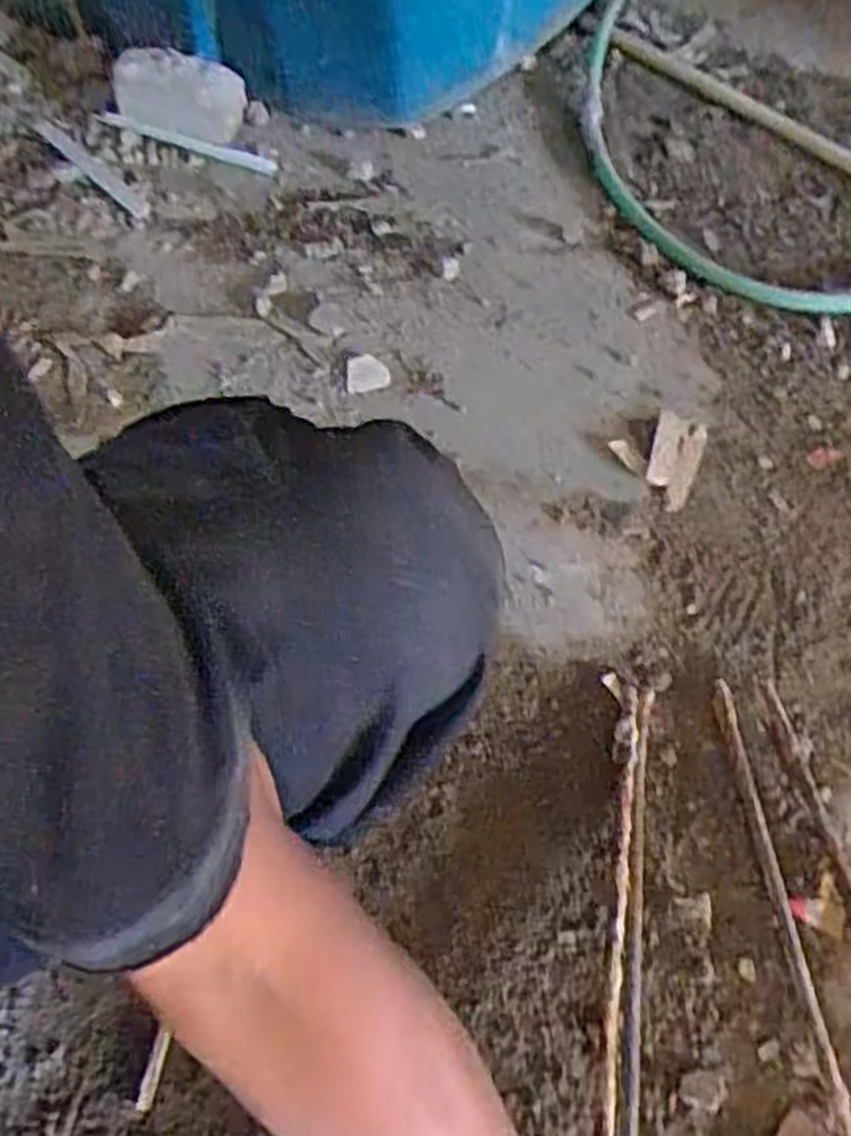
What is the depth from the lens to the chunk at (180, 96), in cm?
112.1
